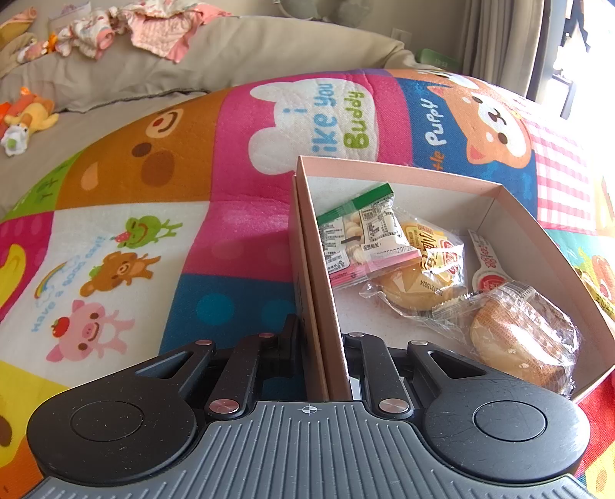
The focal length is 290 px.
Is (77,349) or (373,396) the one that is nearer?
(373,396)

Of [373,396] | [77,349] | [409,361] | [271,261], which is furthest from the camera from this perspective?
[271,261]

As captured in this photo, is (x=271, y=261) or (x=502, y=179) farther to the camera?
(x=502, y=179)

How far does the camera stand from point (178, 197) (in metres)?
0.252

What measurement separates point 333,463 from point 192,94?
96.4 centimetres

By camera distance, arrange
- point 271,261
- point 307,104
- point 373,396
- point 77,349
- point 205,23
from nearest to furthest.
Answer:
point 373,396 < point 77,349 < point 271,261 < point 307,104 < point 205,23

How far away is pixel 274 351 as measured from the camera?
0.322 ft

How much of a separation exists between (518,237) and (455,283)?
98 millimetres

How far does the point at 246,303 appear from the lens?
0.178 metres

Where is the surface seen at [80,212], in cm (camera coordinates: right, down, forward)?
(-24.2, -4.5, 23.2)

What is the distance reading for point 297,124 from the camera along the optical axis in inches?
10.31

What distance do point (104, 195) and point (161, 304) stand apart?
0.164 metres

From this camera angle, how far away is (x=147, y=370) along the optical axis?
0.070 m

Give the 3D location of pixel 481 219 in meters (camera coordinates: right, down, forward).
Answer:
(0.169, -0.034, 0.244)

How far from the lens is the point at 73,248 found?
21.9 cm

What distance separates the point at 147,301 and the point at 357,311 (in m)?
0.138

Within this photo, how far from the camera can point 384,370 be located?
0.075 m

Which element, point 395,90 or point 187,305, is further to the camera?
point 395,90

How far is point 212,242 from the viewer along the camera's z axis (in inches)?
8.51

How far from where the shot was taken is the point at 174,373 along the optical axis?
76mm

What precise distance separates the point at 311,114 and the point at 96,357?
27.6cm

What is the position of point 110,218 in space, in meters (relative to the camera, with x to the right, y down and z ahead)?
(-0.198, -0.036, 0.237)

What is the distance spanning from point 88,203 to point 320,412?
30.7 centimetres
